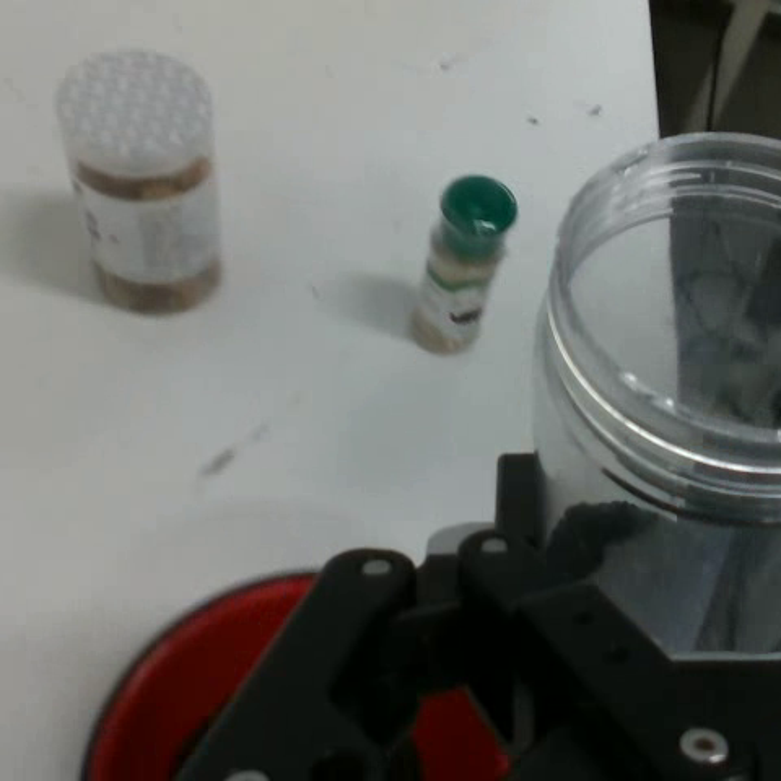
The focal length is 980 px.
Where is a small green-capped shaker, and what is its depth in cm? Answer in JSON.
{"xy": [462, 261], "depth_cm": 47.2}
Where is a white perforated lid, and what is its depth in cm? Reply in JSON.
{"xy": [135, 108], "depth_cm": 42.6}
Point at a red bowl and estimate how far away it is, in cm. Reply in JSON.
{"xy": [181, 682], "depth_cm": 38.0}
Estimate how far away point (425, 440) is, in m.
0.507
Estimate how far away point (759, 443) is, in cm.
13.9
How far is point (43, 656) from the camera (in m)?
0.417
